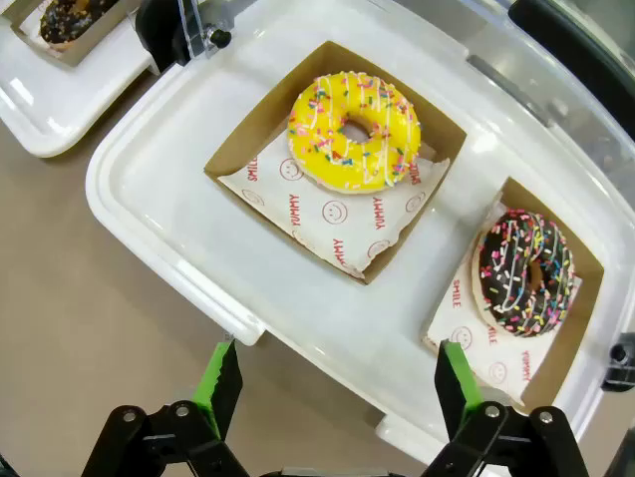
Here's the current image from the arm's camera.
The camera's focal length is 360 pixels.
Need to know the nearer one: point (x=275, y=22) or point (x=237, y=185).
Options: point (x=275, y=22) | point (x=237, y=185)
point (x=237, y=185)
Let me know the depth of the sprinkled chocolate donut at (x=525, y=269).
Options: 0.226 m | 0.550 m | 0.353 m | 0.145 m
0.226 m
Please compute the straight-line distance between the sprinkled chocolate donut at (x=525, y=269) and the yellow sprinkled donut at (x=353, y=130).
Options: 0.160 m | 0.104 m
0.160 m
